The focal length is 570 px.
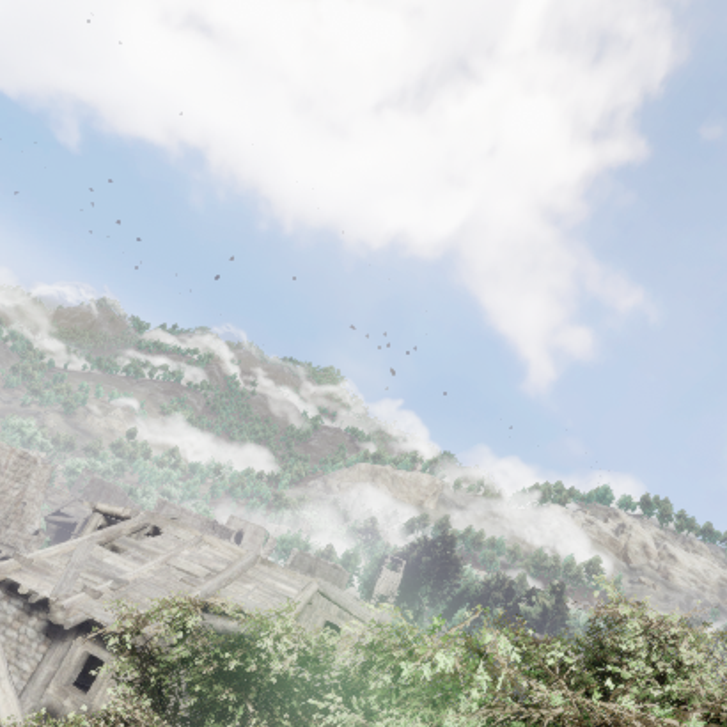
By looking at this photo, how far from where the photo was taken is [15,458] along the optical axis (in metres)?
29.9

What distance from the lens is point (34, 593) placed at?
14805 mm

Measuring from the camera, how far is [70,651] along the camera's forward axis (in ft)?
46.1

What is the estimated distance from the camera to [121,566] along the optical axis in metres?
16.6

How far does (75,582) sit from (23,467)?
18.9 meters

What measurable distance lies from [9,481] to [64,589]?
62.2ft

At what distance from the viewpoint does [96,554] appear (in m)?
17.0

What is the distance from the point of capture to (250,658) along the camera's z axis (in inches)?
276

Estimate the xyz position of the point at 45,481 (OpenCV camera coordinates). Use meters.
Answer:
(-20.27, 7.75, 35.08)

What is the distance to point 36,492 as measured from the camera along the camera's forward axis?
34.8 m

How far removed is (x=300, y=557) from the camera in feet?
162

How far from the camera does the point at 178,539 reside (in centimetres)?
1928

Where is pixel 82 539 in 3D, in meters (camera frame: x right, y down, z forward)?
(-9.06, 5.78, 17.48)

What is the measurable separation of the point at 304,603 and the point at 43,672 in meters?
7.29

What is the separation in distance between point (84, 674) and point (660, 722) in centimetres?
2219

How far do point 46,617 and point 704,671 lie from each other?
50.7 feet

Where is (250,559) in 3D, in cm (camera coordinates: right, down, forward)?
(-391, 685, 1865)
